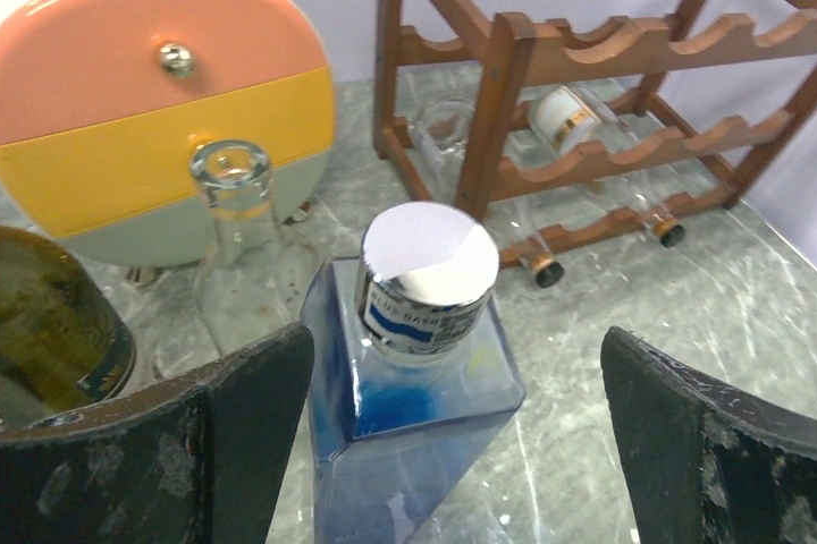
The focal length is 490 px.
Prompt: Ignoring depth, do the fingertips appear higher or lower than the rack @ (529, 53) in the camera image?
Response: lower

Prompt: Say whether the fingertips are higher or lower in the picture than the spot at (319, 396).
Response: higher

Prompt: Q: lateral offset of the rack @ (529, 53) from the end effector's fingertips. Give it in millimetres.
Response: 37 right

